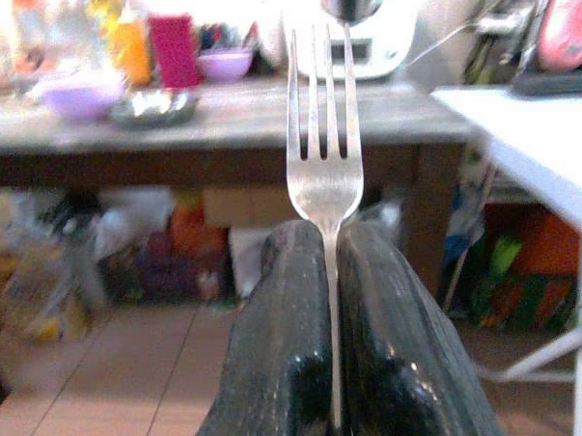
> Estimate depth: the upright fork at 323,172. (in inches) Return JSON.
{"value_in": 4.7}
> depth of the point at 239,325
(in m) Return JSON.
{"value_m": 0.066}
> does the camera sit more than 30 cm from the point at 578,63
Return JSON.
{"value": true}
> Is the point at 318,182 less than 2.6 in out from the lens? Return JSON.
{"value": false}
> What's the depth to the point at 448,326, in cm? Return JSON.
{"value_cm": 6.6}
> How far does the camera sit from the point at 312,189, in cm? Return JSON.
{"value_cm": 11.7}
